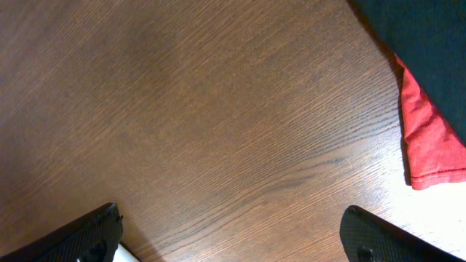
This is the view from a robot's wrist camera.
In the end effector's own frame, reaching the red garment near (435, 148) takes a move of 19.7 cm right, 3.9 cm down and 12.8 cm forward.
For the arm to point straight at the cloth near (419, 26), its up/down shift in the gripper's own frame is 6.9 cm up.
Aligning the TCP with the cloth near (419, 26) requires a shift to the right.
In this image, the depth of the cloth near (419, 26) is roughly 20.2 cm.
